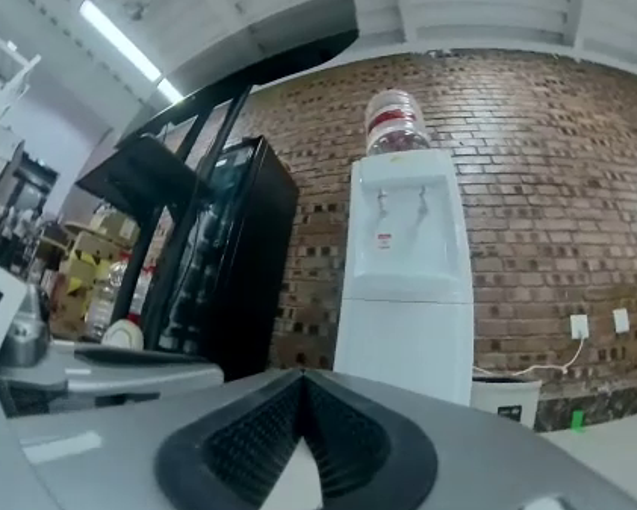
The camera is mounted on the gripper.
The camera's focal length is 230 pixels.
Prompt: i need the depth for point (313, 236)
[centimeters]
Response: 109.2

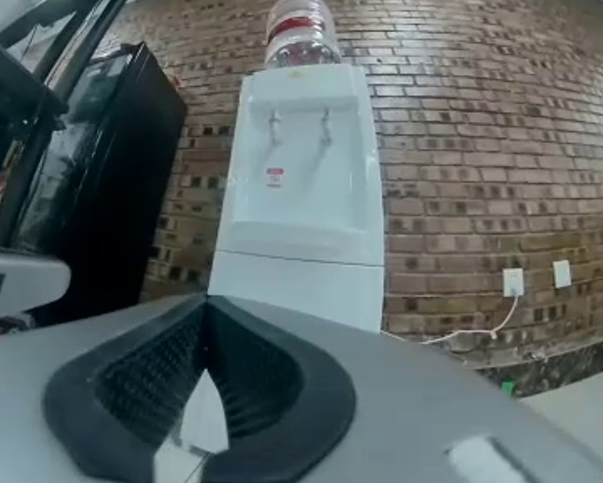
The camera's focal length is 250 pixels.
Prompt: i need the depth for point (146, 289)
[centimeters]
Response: 82.1

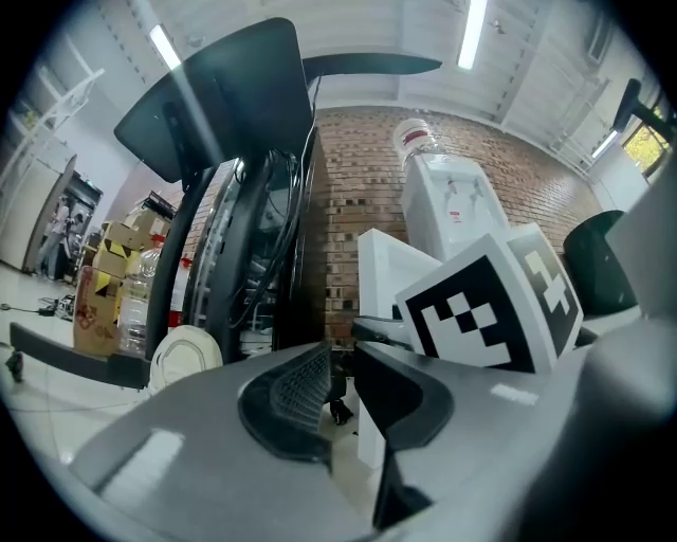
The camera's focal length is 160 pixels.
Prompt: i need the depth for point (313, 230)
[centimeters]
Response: 53.2

